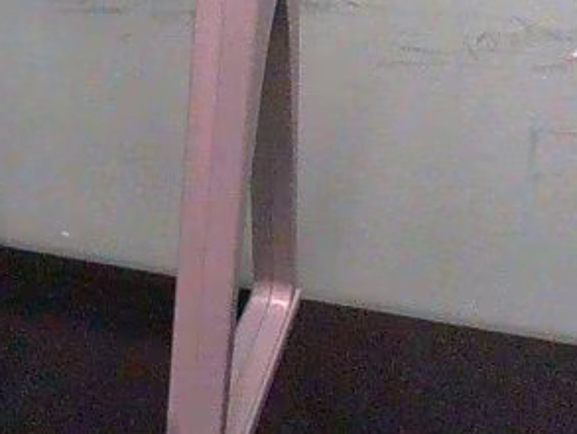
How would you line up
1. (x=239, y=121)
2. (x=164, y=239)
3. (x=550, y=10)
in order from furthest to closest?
(x=164, y=239)
(x=550, y=10)
(x=239, y=121)

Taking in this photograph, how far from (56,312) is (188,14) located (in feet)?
0.577

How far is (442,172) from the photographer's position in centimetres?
40.6

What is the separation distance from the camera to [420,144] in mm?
401

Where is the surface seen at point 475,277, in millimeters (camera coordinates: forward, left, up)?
(428, -99, -33)

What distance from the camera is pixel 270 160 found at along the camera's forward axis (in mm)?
358

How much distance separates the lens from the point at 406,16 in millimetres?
374

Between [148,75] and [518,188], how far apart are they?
20.0cm

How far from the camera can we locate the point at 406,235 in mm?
425

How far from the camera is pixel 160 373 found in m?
0.381

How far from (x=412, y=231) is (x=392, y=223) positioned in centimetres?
1.1

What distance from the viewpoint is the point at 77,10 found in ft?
1.324

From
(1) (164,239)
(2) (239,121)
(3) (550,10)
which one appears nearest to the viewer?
(2) (239,121)

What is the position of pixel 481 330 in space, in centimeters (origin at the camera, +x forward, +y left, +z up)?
(43.4, -10.4, -6.2)

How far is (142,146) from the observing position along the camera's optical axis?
434 mm

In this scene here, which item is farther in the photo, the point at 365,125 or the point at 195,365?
the point at 365,125

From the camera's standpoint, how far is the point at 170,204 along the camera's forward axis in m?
0.448

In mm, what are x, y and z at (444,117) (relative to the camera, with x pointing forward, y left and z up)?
(393, -75, 49)

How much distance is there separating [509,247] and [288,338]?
4.89 inches

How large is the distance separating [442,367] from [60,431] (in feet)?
0.627

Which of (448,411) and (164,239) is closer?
(448,411)

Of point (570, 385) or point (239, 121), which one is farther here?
point (570, 385)

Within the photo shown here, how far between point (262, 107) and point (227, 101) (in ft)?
0.280
